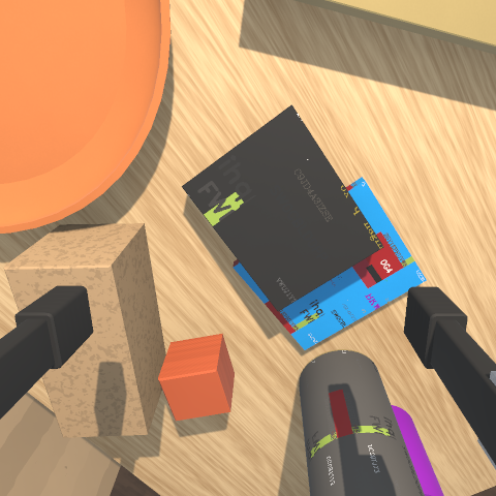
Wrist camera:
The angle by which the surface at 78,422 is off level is 0°.
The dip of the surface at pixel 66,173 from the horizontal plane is 21°.
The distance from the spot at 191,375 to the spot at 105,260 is 8.2 cm.
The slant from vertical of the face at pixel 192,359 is 0°.
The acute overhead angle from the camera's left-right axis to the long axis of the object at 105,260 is 88°.
